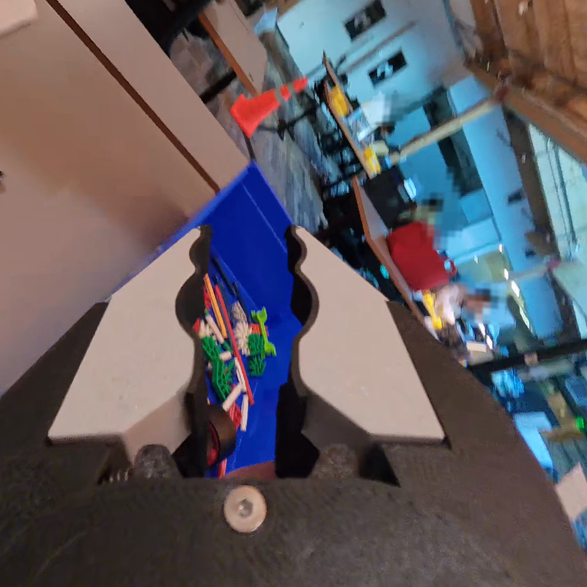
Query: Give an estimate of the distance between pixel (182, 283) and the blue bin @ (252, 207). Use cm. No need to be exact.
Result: around 31 cm
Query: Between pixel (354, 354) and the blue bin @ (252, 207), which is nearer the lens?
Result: pixel (354, 354)
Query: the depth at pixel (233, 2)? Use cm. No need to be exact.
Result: around 175 cm
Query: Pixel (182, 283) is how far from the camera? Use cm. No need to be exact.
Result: around 10 cm
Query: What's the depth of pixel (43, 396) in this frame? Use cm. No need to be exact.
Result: around 6 cm
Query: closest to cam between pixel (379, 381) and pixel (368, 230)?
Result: pixel (379, 381)
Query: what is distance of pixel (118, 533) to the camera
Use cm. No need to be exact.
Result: around 5 cm
